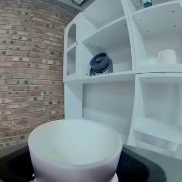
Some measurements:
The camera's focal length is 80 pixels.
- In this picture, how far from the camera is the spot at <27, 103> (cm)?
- 71.7 centimeters
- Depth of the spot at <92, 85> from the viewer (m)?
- 0.985 meters
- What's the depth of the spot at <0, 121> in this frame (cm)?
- 50.5 centimeters
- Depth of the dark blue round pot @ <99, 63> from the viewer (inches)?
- 23.3 inches
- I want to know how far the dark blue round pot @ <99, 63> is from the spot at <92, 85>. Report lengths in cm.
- 41.5 centimeters
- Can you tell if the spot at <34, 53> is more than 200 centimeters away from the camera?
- No
